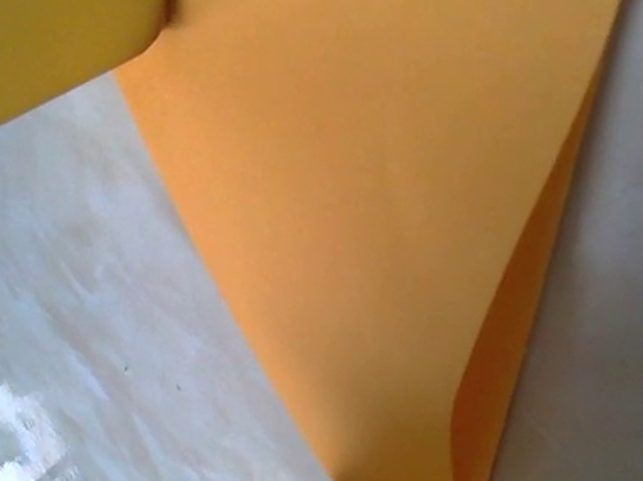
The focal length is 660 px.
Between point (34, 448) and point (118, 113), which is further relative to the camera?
point (34, 448)

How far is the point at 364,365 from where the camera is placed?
0.079m

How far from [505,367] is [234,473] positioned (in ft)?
0.201

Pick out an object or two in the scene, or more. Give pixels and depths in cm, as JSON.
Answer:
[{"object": "paper", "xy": [389, 185], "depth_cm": 6.8}]

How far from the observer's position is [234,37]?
77 mm

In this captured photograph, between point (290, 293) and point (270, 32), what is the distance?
0.031 meters

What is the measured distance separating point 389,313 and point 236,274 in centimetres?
2.6

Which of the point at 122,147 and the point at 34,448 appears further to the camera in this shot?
the point at 34,448

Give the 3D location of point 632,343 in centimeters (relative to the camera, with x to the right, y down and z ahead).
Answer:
(2.7, 0.9, 5.6)

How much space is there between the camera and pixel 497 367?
2.60 inches

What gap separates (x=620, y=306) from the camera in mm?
56

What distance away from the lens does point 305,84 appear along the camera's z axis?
7.2 cm

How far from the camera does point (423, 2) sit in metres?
0.060

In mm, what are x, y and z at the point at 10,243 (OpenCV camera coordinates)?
(-66, 1, 143)

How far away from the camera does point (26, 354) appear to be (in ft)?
0.522

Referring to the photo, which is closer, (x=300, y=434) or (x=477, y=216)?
(x=477, y=216)

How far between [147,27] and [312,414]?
0.053 m

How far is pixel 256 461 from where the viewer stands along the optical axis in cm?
10.4
